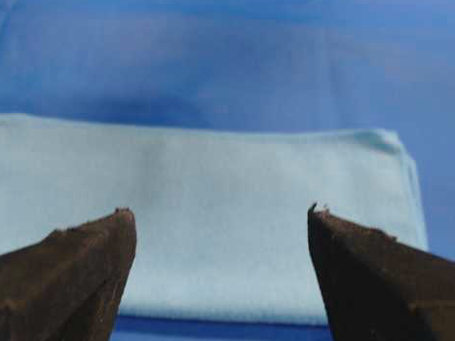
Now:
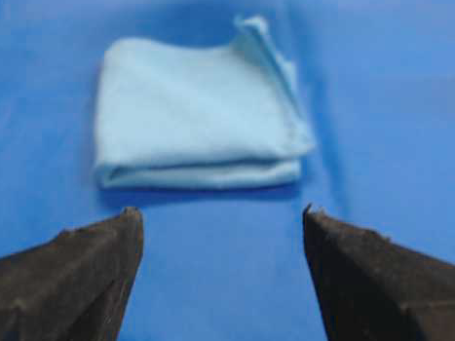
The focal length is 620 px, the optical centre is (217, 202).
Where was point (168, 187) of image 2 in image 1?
[178, 314]
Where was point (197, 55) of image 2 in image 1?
[223, 134]
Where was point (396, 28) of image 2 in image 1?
[453, 118]
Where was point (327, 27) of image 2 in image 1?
[375, 109]
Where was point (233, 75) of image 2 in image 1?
[264, 167]
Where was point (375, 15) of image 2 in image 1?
[430, 97]
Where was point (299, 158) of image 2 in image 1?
hidden
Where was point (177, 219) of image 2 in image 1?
out of view
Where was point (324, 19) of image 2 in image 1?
[371, 98]
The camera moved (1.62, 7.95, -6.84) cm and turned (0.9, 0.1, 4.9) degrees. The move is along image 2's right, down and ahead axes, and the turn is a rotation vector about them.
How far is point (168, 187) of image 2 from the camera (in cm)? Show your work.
Match in image 1: (178, 314)
Lens distortion: small
Without the rotation = (178, 314) rotated by (-0.9, -0.1, -4.9) degrees = (187, 327)
Parallax in y = 327 - 187 = 140 px
Pixels from centre = 327 - 202 = 125 px
Depth = (focal length · move down - pixels from centre · move ahead) / parallax = (620 · 7.95 - 125 · (-6.84)) / 140 = (4929 - (-855)) / 140 = 5784 / 140 = 41.3 cm
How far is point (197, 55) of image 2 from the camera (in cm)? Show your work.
Match in image 1: (223, 134)
Lens distortion: small
Without the rotation = (223, 134) rotated by (-0.9, -0.1, -4.9) degrees = (217, 144)
Parallax in y = 144 - 55 = 89 px
Pixels from centre = 144 - 202 = -58 px
Depth = (focal length · move down - pixels from centre · move ahead) / parallax = (620 · 7.95 - (-58) · (-6.84)) / 89 = (4929 - 396.72) / 89 = 4532.28 / 89 = 50.9 cm
